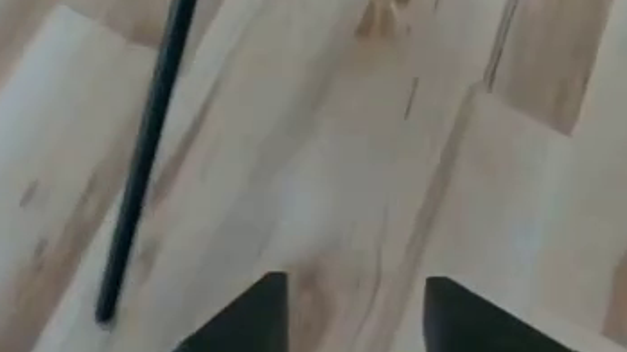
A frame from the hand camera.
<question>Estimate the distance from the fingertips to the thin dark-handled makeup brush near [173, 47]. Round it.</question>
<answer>About 0.12m straight-line.</answer>
